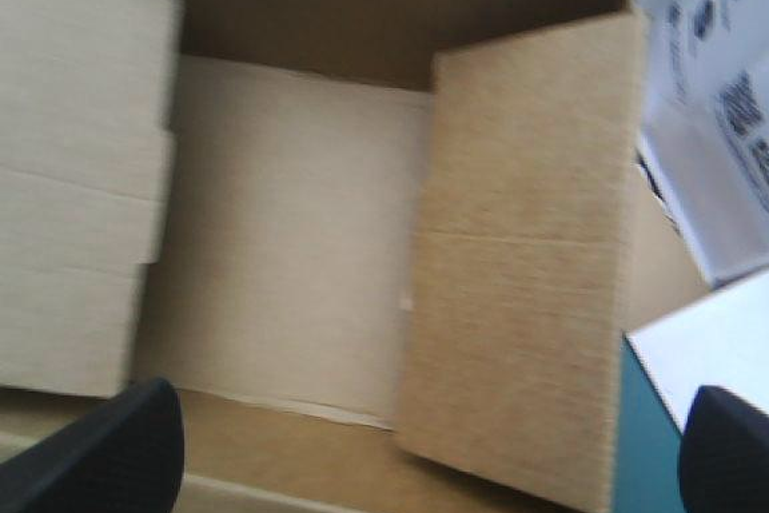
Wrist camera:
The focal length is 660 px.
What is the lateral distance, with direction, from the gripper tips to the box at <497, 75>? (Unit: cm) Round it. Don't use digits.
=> Right three centimetres.
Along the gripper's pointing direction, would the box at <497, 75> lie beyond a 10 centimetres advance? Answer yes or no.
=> Yes.
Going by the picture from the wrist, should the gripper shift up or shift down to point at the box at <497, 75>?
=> Up.
